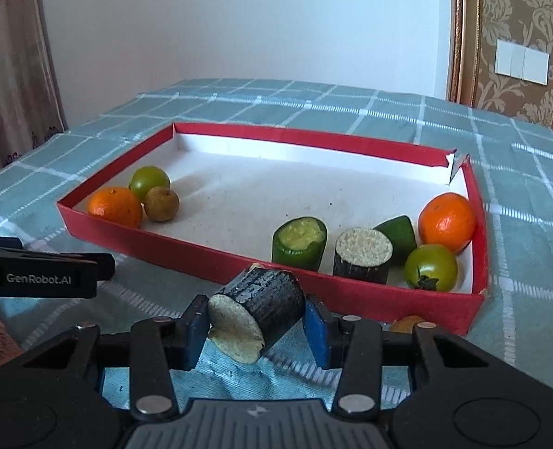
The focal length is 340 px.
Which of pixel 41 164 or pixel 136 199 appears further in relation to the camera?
pixel 41 164

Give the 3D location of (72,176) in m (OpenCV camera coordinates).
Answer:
(-0.250, -0.059, 0.369)

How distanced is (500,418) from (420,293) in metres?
0.12

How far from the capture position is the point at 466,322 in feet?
0.55

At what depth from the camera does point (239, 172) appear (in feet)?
1.12

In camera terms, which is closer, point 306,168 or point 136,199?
point 136,199

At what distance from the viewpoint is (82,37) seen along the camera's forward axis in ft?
2.82

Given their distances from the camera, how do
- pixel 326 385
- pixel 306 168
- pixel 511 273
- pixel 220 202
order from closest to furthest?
pixel 326 385
pixel 511 273
pixel 220 202
pixel 306 168

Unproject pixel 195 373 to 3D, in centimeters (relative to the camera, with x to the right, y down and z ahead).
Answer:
(-4.1, 7.8, 16.4)

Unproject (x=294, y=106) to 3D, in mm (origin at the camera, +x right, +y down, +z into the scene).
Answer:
(30, -190, 536)

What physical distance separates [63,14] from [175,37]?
434mm

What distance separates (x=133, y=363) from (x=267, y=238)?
0.19 m

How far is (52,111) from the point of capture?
97.5 cm

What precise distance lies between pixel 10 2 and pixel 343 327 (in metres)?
1.27

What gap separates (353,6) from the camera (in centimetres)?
74.0

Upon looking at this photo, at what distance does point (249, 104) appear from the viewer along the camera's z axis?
0.56 metres

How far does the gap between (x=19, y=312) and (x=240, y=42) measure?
2.813ft

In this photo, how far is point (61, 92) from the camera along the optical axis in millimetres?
974

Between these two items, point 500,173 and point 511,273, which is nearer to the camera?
point 511,273

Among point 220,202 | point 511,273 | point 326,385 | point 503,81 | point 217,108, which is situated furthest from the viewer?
point 503,81

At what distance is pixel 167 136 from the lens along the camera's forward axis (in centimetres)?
37.9

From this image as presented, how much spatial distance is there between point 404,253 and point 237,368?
12.3cm

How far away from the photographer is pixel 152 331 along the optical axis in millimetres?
85
